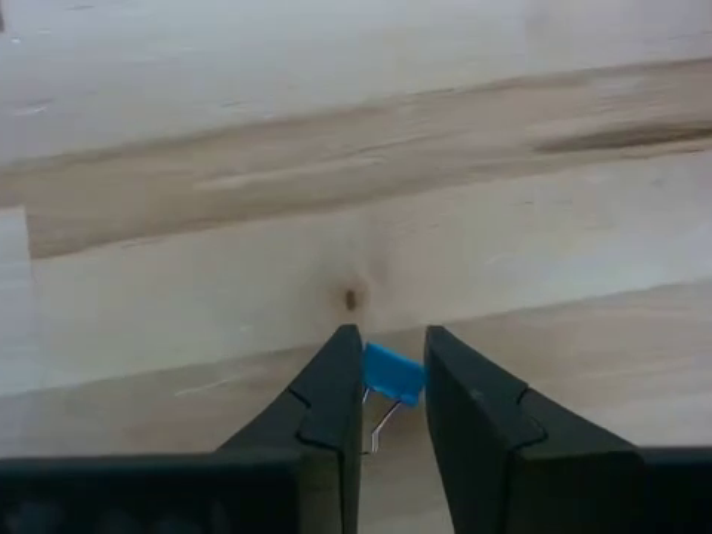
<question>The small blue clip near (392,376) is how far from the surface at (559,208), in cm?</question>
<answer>Around 6.0cm, point to point.</answer>
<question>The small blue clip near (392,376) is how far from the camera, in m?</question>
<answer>The camera is 0.108m from the small blue clip near (392,376).</answer>
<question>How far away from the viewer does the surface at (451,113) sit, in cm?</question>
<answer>That's 12.2cm.</answer>
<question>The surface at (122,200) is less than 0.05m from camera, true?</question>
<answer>No</answer>
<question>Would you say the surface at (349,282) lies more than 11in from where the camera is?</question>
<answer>No</answer>
